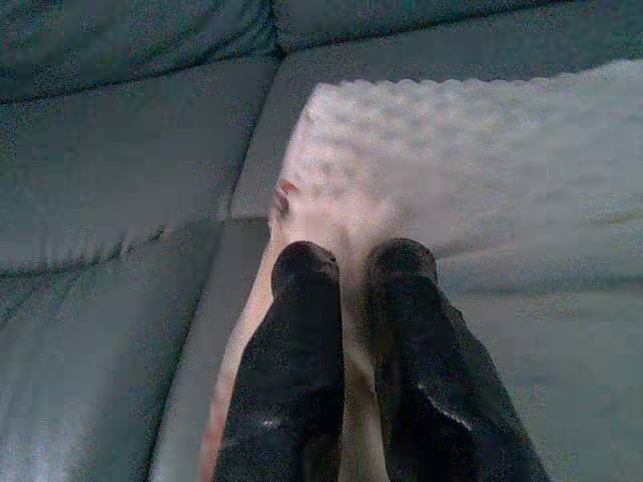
camera-to-spot at <226, 130> distance	405mm
estimated depth of the spot at <70, 186>	390mm
d(the spot at <226, 130>, the spot at <368, 322>)	359mm
farther from viewpoint the spot at <368, 322> vs the spot at <163, 291>	The spot at <163, 291>
